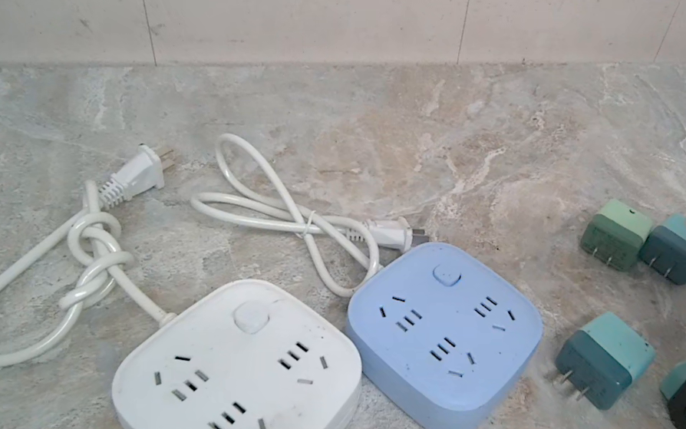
For this image, determine the depth of the spot at pixel column 41, row 421. 272 millimeters
Using depth, how far is the spot at pixel column 559, row 309 from the spot at pixel column 34, row 83? 463 millimeters
Which is closer to the camera if you compare the spot at pixel column 559, row 309 and the spot at pixel column 556, row 392? the spot at pixel column 556, row 392
Find the distance between the spot at pixel column 184, row 408 and the camera. 245 millimeters
